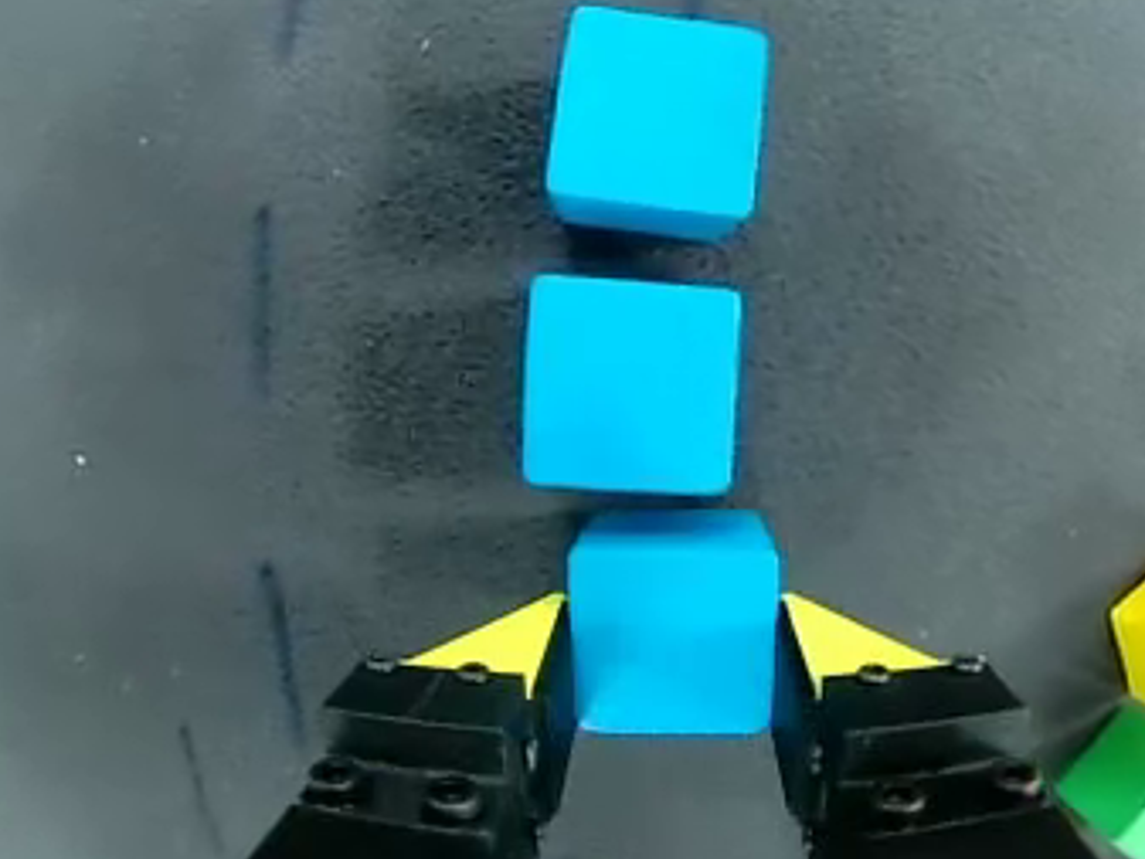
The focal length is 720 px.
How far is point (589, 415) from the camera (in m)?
0.10
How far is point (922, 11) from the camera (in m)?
0.14
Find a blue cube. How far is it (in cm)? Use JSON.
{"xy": [657, 96], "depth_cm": 10.0}
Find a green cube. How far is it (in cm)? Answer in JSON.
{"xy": [1139, 786], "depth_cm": 11.7}
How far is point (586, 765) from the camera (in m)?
0.13
